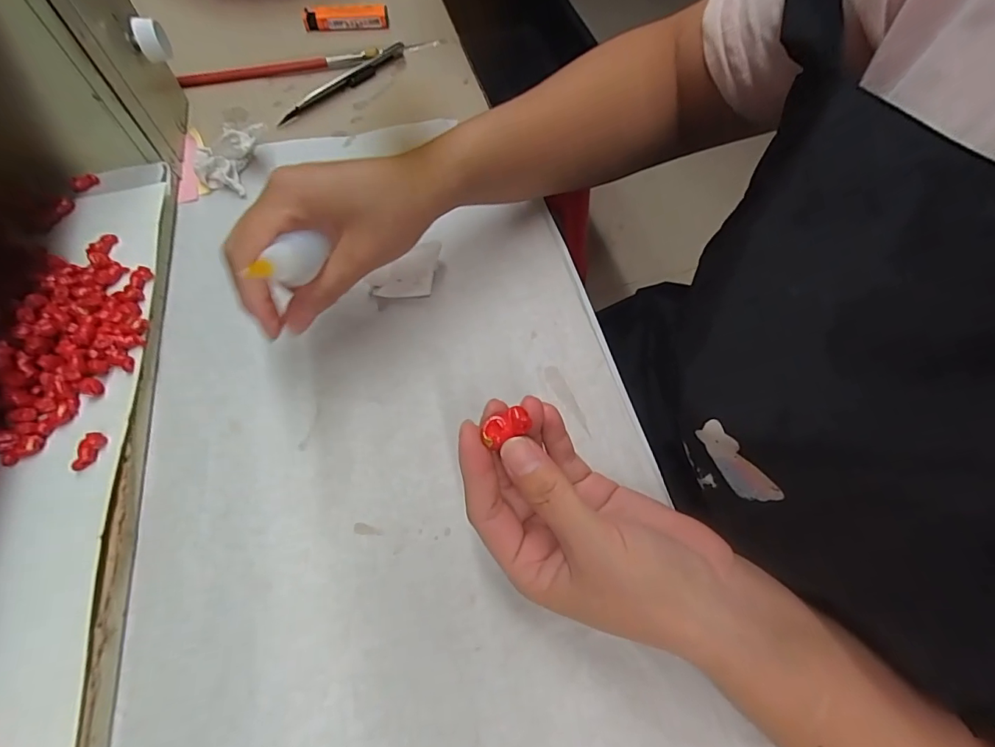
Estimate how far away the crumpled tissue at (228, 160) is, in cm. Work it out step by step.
Opposite edges: (243, 127), (242, 197)
Real size parallel to the image plane ~ 5.2 cm
Size in pixels = sqrt((243 - 242)**2 + (197 - 127)**2) = 70 px
Focal length ~ 460 px
Distance = focal length * real size / size in pixels = 460 * 5.2 / 70 = 34.2 cm
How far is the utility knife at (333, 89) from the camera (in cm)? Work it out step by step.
Opposite edges: (278, 123), (405, 47)
Real size parallel to the image plane ~ 13.0 cm
Size in pixels = sqrt((405 - 278)**2 + (123 - 47)**2) = 148 px
Distance = focal length * real size / size in pixels = 460 * 13.0 / 148 = 40.4 cm
